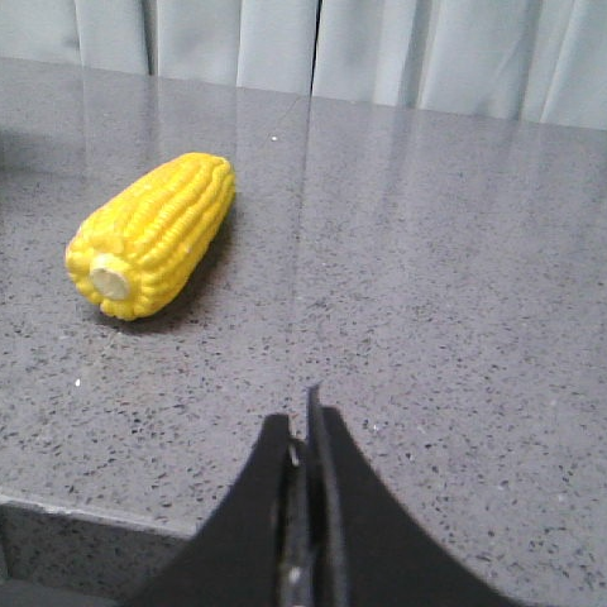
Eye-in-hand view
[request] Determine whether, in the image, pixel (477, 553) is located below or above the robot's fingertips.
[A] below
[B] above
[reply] A
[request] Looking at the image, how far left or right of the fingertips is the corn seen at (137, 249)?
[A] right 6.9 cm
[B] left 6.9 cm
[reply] B
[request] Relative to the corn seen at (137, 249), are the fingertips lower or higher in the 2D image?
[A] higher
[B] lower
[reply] B
